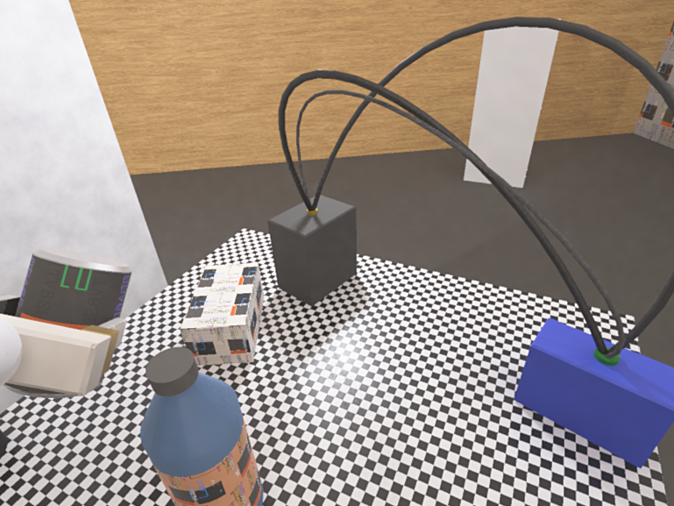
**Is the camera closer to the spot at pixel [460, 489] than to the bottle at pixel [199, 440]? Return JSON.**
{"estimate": false}

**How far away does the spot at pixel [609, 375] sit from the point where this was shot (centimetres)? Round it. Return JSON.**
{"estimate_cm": 35}

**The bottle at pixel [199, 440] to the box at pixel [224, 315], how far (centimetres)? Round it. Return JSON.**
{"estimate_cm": 22}

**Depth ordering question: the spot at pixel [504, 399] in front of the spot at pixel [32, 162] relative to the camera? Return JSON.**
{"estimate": true}

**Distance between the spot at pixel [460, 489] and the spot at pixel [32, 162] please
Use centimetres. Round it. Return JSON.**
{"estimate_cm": 81}

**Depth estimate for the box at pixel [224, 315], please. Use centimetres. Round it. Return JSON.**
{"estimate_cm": 47}

